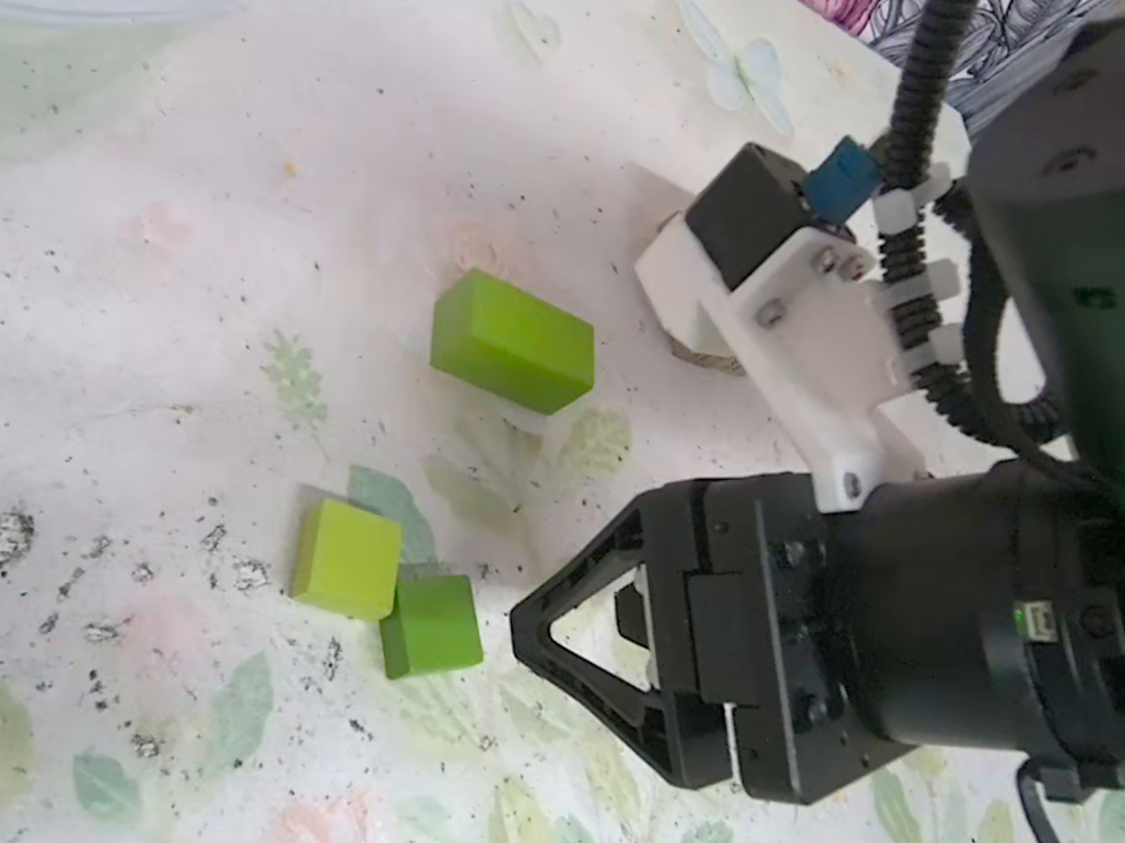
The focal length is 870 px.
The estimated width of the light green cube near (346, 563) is 3.3 cm.
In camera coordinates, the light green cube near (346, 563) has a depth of 27.7 cm.
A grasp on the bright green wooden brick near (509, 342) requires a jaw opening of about 3.8 cm.
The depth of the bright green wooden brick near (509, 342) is 33.0 cm.
